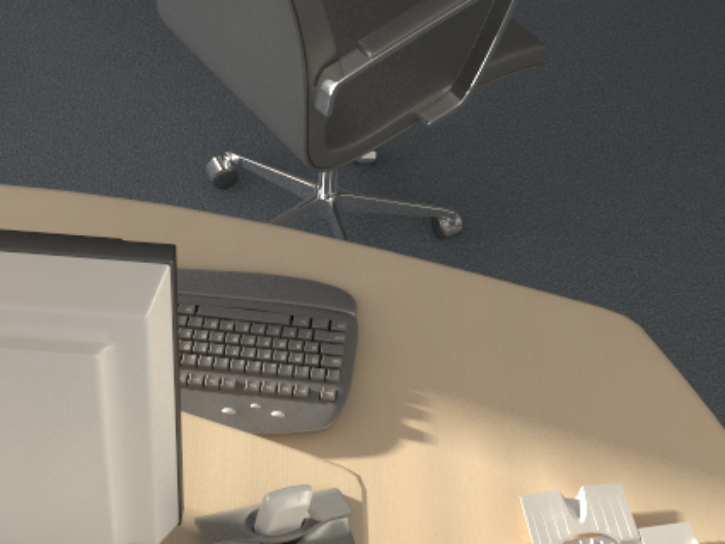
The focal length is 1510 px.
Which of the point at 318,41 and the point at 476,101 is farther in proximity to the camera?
the point at 476,101

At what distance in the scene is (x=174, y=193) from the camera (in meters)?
3.23

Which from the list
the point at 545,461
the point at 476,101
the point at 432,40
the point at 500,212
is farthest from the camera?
the point at 476,101

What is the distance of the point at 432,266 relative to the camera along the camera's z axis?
2098mm

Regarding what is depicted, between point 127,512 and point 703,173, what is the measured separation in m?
2.19

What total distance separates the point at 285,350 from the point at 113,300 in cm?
68

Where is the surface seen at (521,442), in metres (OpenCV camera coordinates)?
(0.20, 0.21, 1.89)

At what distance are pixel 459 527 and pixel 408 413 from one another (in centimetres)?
18

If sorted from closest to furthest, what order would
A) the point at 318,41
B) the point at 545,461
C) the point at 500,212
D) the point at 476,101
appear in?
the point at 545,461 → the point at 318,41 → the point at 500,212 → the point at 476,101

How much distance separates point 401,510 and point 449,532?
6 centimetres

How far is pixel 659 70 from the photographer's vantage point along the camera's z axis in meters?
3.62

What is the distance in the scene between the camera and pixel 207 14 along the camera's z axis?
2.64 metres

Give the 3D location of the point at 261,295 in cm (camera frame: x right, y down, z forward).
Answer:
(-13, 3, 202)

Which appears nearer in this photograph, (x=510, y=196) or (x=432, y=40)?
(x=432, y=40)

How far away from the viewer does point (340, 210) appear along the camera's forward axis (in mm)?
3110

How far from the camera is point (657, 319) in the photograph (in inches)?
120

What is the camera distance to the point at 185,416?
5.57 feet

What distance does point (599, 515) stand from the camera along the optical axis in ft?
5.92

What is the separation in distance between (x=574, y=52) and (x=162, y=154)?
1048 mm

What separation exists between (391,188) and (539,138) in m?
0.39

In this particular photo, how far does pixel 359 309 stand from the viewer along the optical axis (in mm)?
2034

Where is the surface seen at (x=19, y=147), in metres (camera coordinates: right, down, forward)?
(-0.74, -0.27, 3.30)

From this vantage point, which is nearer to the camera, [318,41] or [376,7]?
[318,41]
